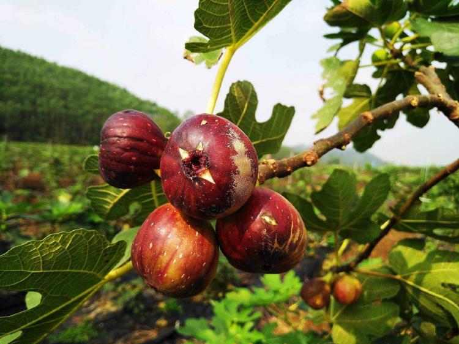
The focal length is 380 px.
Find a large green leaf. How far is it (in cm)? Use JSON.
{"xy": [344, 206], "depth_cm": 33.1}
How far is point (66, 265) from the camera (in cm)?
23.0
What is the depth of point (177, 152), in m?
0.203
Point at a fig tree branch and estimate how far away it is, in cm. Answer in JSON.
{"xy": [341, 136], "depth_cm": 25.1}
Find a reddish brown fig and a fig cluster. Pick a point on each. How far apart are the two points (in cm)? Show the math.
Reddish brown fig: pixel (208, 168), depth ≈ 19.6 cm
Fig cluster: pixel (196, 200), depth ≈ 20.0 cm
Gap in the image plane ≈ 1.8 cm
Depth gap = 20.0 − 19.6 = 0.4 cm
Straight-line distance = √(gap in the image plane² + depth gap²) = √(1.8² + 0.4²) = 1.8 cm
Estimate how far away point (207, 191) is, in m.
0.198
